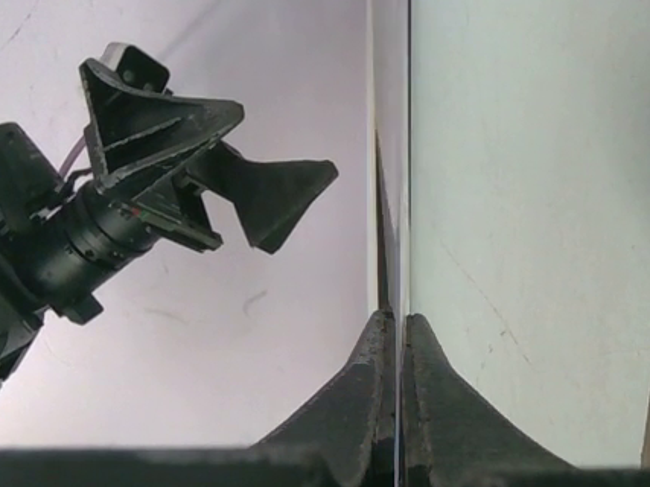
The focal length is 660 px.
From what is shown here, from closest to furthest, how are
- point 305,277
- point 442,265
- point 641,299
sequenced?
point 641,299
point 442,265
point 305,277

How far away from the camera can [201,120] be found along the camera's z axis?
14.30 inches

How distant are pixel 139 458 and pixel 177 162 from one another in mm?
342

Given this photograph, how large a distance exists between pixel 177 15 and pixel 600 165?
0.53 m

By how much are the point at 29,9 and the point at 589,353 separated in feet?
1.92

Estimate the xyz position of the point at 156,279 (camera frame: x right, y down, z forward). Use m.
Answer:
(-0.173, 0.037, 0.710)

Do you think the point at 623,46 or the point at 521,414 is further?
the point at 521,414

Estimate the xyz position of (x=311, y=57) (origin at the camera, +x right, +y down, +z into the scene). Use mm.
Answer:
(-11, -176, 627)

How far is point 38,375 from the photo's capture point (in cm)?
74.7

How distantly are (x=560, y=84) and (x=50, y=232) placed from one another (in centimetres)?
36.2

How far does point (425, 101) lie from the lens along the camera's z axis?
0.34 meters

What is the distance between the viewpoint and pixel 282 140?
0.66 meters

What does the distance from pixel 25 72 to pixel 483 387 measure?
52.7 cm

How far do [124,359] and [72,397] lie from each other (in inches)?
2.95

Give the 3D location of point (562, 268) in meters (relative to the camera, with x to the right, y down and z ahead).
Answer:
(0.067, 0.007, 0.179)

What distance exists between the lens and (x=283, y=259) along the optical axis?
712 millimetres

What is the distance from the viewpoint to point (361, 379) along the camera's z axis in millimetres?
102

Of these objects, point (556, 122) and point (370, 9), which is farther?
point (370, 9)

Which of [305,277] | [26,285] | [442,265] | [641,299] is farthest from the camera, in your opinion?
[305,277]

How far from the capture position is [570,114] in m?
0.17

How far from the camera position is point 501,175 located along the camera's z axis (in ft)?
0.74

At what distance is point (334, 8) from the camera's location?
610 millimetres
